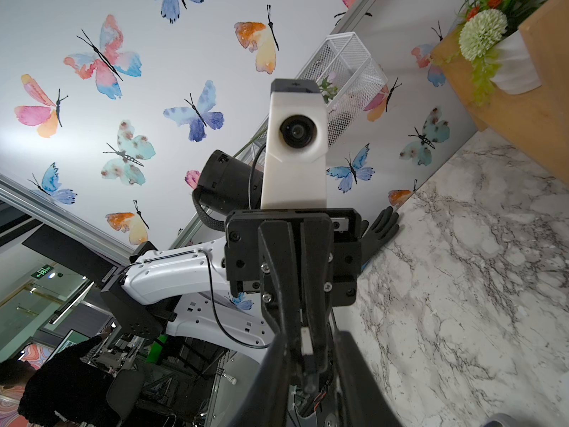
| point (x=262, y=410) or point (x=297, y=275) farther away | point (x=297, y=275) |
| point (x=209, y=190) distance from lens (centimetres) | 21.8 |
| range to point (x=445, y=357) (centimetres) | 34.2 |
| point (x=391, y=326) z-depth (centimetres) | 44.6 |
